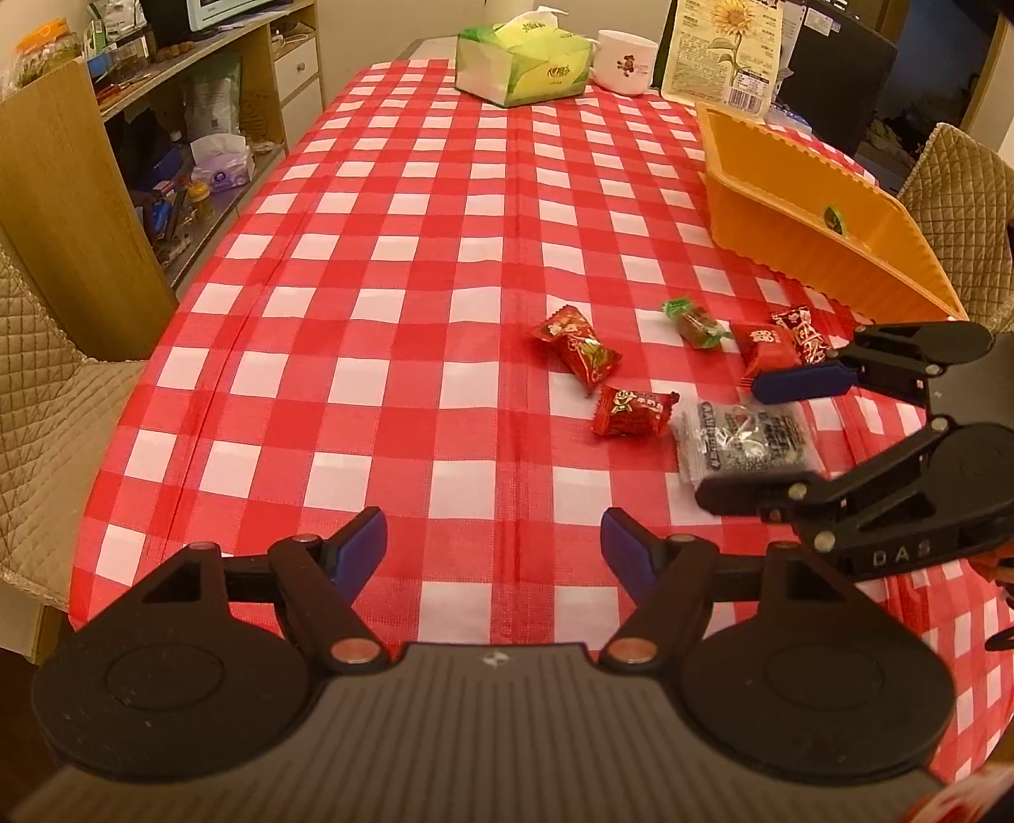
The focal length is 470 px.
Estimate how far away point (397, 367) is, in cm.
23.9
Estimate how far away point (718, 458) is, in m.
0.201
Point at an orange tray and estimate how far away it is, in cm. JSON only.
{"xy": [751, 192], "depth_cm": 26.0}
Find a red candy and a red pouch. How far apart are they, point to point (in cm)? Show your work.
Red candy: at (765, 347), depth: about 24.1 cm
Red pouch: at (564, 326), depth: about 24.5 cm
Offset in the image plane: about 12.0 cm
Depth offset = 24.5 - 24.1 = 0.4 cm
Straight-line distance = sqrt(offset in the image plane^2 + depth offset^2) = sqrt(12.0^2 + 0.4^2) = 12.0 cm
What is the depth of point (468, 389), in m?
0.234
